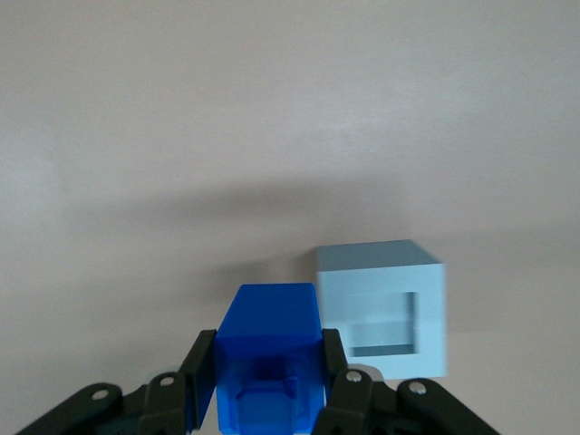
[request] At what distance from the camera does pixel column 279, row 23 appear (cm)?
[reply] approximately 30.4 centimetres
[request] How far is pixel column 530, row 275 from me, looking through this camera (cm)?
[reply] approximately 33.2 centimetres
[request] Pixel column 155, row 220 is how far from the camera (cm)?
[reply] approximately 33.6 centimetres
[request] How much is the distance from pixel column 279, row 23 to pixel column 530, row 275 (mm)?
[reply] approximately 330 millimetres
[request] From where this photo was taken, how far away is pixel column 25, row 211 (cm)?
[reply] approximately 33.9 centimetres
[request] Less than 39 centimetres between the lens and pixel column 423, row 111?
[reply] yes
